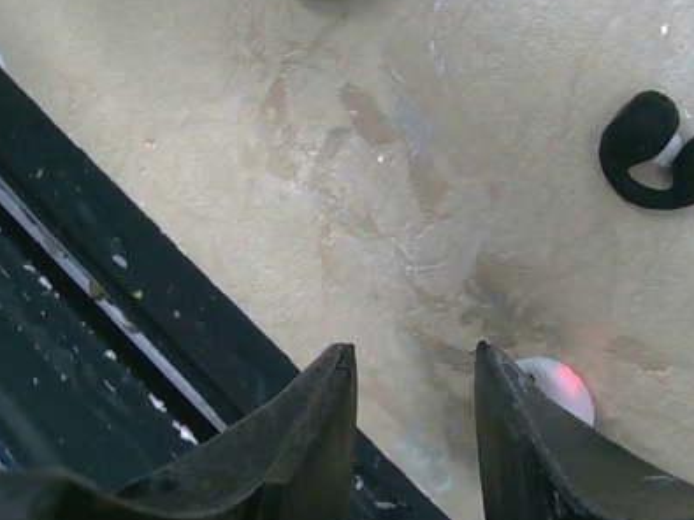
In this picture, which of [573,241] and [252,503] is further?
[573,241]

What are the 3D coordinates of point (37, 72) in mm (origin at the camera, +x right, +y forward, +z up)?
(-94, 222, 57)

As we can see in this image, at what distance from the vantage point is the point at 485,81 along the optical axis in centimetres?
16.4

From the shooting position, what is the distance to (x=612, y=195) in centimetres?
15.5

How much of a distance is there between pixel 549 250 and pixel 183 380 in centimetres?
11.7

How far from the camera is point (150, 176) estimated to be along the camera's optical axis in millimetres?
209

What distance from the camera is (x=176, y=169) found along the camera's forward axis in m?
0.205

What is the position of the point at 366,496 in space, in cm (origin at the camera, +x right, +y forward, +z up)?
(0.6, 19.3, -6.6)

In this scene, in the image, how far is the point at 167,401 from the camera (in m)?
0.215

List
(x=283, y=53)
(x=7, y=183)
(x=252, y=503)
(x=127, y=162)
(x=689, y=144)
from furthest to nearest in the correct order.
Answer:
1. (x=7, y=183)
2. (x=127, y=162)
3. (x=283, y=53)
4. (x=689, y=144)
5. (x=252, y=503)

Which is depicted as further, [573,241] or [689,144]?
[573,241]

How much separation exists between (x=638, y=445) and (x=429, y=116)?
95 millimetres

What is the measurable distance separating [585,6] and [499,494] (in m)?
0.111

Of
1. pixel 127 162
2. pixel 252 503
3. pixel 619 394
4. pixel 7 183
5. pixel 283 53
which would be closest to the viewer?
pixel 252 503

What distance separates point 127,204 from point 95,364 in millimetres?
51

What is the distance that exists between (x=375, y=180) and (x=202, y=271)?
60 millimetres

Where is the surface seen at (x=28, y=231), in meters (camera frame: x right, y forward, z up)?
(-0.102, 0.235, 0.009)

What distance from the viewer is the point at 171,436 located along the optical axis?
8.41 inches

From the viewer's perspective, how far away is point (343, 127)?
181mm

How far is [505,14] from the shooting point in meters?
0.160

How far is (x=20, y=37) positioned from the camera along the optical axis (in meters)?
0.223

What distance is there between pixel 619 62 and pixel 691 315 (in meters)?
0.060

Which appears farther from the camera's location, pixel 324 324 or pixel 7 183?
pixel 7 183
